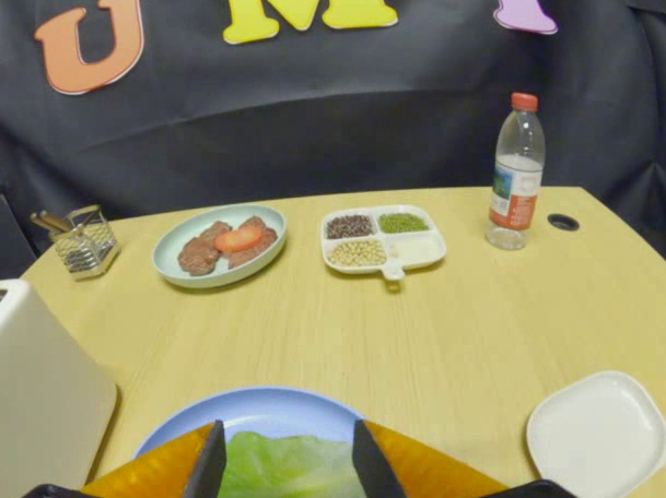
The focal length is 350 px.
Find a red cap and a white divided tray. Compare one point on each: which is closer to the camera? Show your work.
Red cap: pixel (524, 103), depth ≈ 29.9 cm
White divided tray: pixel (385, 239), depth ≈ 45.7 cm
Compare the depths: 29.9 < 45.7
Closer: red cap
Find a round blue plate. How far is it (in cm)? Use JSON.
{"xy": [267, 410], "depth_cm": 26.5}
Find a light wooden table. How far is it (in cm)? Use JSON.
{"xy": [465, 343], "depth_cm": 30.3}
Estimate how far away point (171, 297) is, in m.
0.44
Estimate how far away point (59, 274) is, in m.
0.56
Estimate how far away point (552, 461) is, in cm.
17.0
